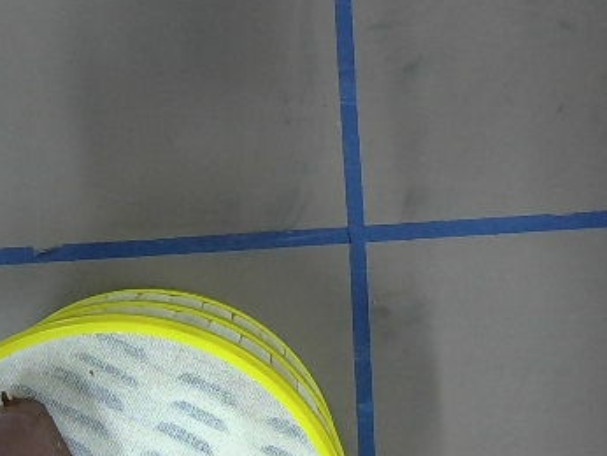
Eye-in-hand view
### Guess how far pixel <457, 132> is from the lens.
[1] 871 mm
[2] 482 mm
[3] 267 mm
[2] 482 mm

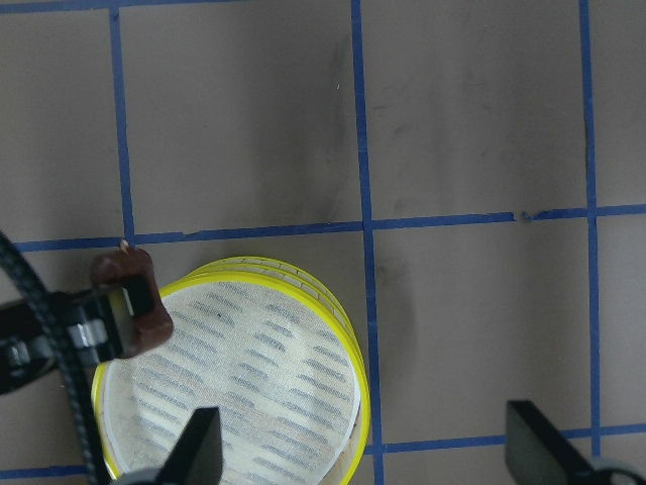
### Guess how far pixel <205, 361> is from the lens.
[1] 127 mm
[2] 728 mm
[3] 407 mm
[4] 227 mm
[3] 407 mm

